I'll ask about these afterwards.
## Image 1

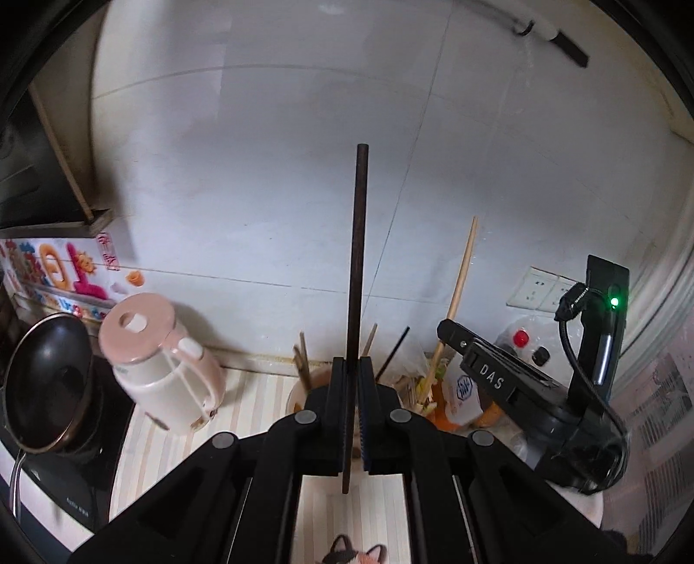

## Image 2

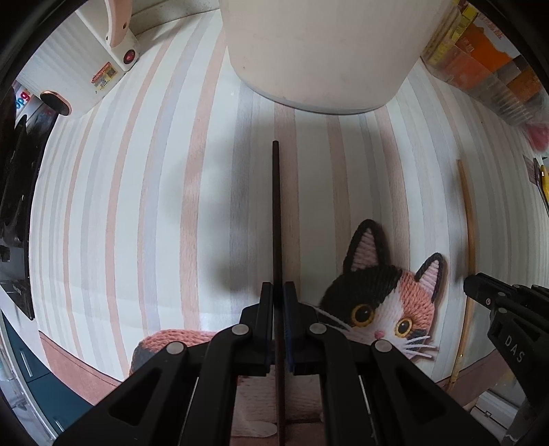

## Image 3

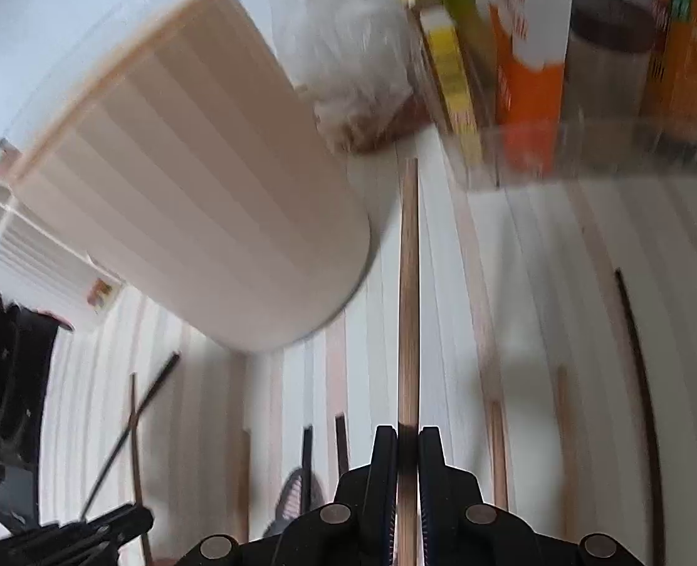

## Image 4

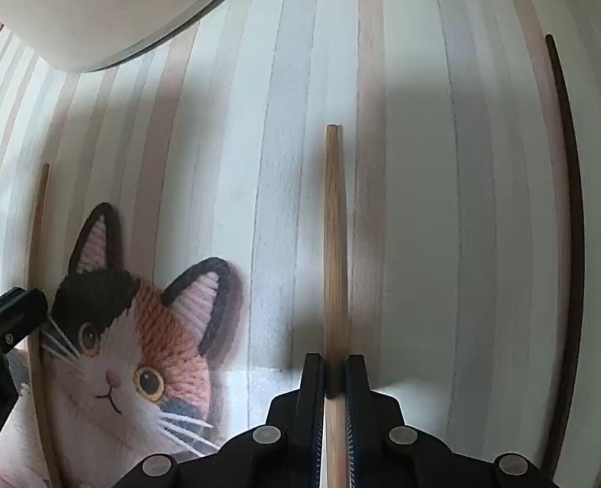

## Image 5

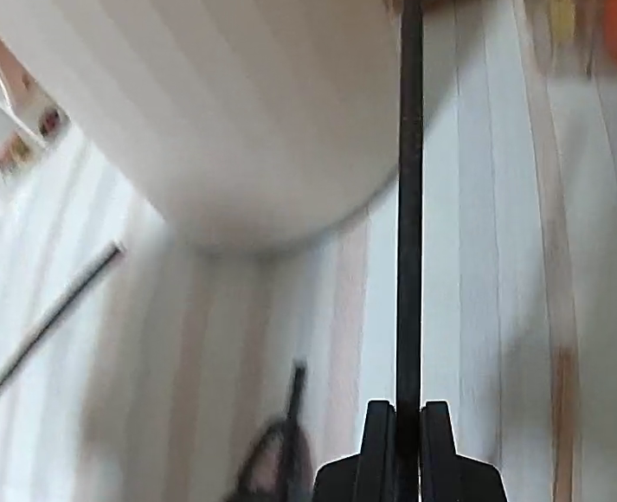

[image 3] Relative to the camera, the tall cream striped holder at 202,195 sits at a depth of 16 cm.
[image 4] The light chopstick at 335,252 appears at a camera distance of 13 cm.
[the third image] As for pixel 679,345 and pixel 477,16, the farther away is pixel 477,16.
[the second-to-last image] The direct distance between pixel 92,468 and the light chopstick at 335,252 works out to 17 cm.
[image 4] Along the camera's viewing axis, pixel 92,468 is 14 cm out.
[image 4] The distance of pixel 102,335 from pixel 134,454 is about 6 cm.
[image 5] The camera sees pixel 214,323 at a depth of 28 cm.
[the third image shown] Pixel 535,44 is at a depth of 17 cm.
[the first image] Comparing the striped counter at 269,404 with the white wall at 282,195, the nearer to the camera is the white wall.
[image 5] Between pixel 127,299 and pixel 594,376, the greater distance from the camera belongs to pixel 127,299.
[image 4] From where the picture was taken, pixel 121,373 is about 14 cm away.
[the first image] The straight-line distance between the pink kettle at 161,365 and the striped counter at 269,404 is 26 cm.
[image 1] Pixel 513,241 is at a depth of 36 cm.
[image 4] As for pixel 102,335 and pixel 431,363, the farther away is pixel 102,335.
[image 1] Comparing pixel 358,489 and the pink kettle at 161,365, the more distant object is pixel 358,489.
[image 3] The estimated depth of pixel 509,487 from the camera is 18 cm.
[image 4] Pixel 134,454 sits 14 cm from the camera.
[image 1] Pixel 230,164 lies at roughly 27 cm from the camera.
